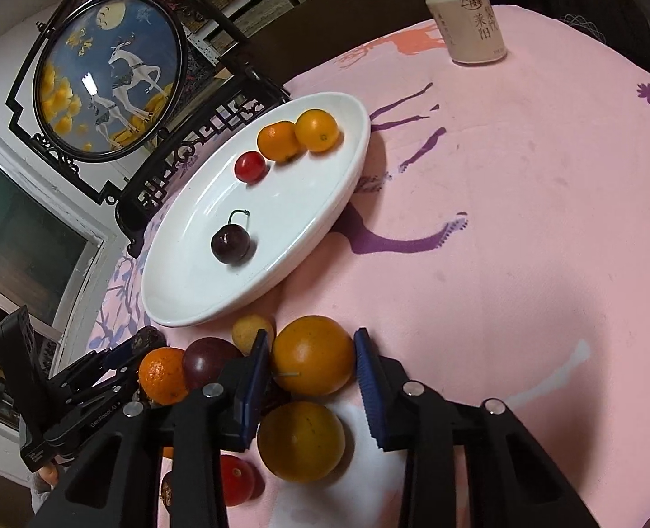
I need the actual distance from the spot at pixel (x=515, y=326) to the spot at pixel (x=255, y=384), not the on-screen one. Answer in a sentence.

Measured in 3D, the distance from the spot at pixel (x=515, y=326) to the spot at pixel (x=255, y=384) is 0.101 m.

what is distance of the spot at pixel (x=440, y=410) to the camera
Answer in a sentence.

The estimated depth of the spot at pixel (x=440, y=410) from the camera is 0.068 m.

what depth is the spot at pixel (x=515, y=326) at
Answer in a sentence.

The spot at pixel (x=515, y=326) appears at a camera distance of 0.090 m.

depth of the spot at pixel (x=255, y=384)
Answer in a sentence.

The spot at pixel (x=255, y=384) is at a depth of 0.086 m.

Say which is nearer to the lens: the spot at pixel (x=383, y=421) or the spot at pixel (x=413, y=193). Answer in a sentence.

Of the spot at pixel (x=383, y=421) and the spot at pixel (x=413, y=193), the lower depth value goes to the spot at pixel (x=383, y=421).

